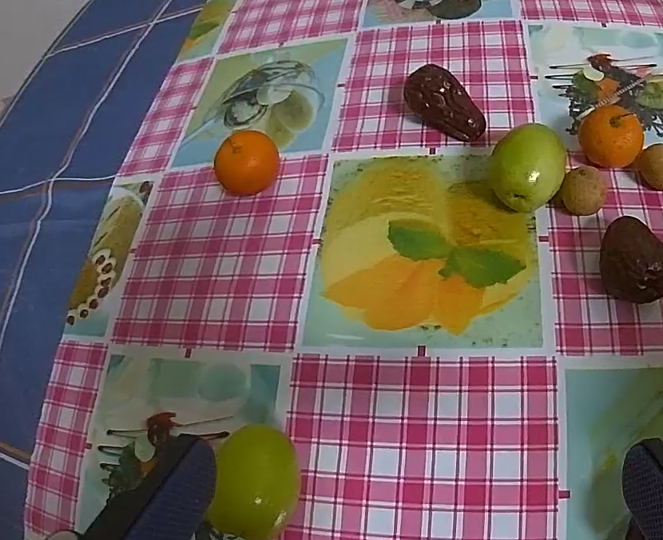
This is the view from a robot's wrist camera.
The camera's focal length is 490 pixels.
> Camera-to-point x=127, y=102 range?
~39.3 cm
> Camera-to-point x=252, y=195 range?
~29.5 cm
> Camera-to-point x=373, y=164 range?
~27.9 cm
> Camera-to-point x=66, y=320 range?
~29.3 cm
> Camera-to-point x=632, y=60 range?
~26.8 cm
